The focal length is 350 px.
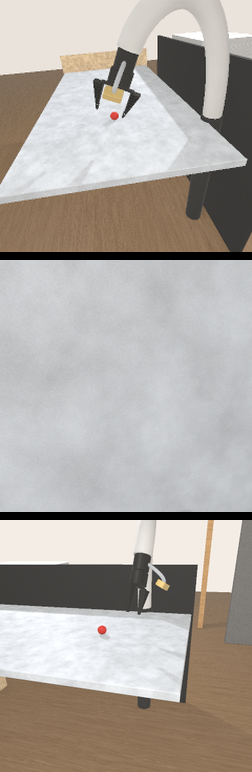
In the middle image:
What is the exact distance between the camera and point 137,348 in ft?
0.74

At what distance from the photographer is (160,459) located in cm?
25.6

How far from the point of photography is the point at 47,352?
213 millimetres

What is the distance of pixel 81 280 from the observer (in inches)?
8.05

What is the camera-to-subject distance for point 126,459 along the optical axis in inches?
9.81

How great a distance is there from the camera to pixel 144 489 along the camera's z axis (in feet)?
0.86
